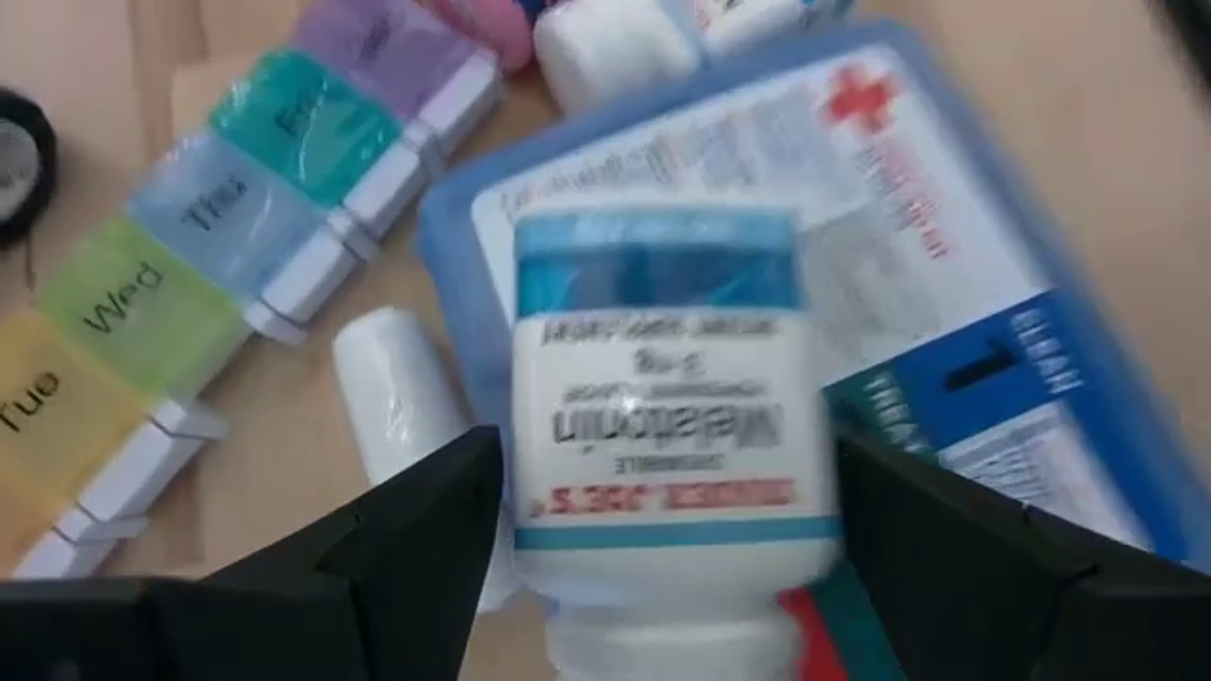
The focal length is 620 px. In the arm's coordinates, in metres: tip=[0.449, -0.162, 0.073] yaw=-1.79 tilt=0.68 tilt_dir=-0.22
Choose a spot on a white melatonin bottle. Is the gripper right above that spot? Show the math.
White melatonin bottle: at (663, 405)
Going straight down, the gripper lands at: (667, 453)
Gap right in the picture ≈ -0.003 m
Gap up in the picture ≈ 0.002 m
Picture right, in the arm's axes = (cos(yaw), sin(yaw)) = (cos(-1.79), sin(-1.79)) = (-0.217, -0.976)
Picture up, in the arm's axes = (-sin(yaw), cos(yaw)) = (0.976, -0.217)
Move = gap right × picture right + gap up × picture up = -0.003 × (-0.217, -0.976) + 0.002 × (0.976, -0.217) = (0.003, 0.002) m
Target = tip + move = (0.449, -0.162) + (0.003, 0.002) = (0.452, -0.160) m
Length of the move = √(0.003² + 0.002²) = 0.004 m
Lined up (within 0.02 m)? 0.004 < 0.02, so yes
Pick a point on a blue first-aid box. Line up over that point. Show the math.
Blue first-aid box: at (984, 322)
Going straight down, the gripper lands at: (667, 453)
Gap right in the picture ≈ 0.070 m
Gap up in the picture ≈ 0.030 m
Picture right, in the arm's axes = (cos(yaw), sin(yaw)) = (cos(-1.79), sin(-1.79)) = (-0.217, -0.976)
Picture up, in the arm's axes = (-sin(yaw), cos(yaw)) = (0.976, -0.217)
Move = gap right × picture right + gap up × picture up = 0.070 × (-0.217, -0.976) + 0.030 × (0.976, -0.217) = (0.014, -0.075) m
Target = tip + move = (0.449, -0.162) + (0.014, -0.075) = (0.463, -0.237) m
Length of the move = √(0.014² + (-0.075)²) = 0.076 m
Lined up to begin with (within 0.02 m)? 0.076 ≥ 0.02, so no
